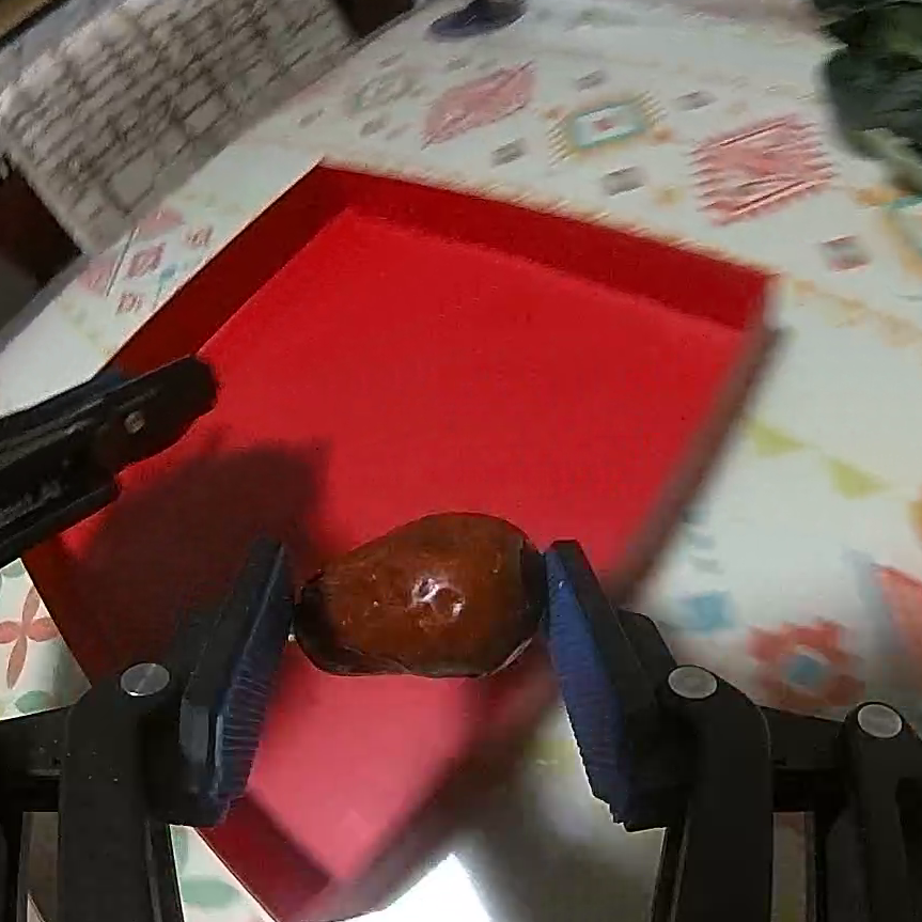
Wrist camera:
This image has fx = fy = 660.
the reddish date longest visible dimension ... 0.042 meters
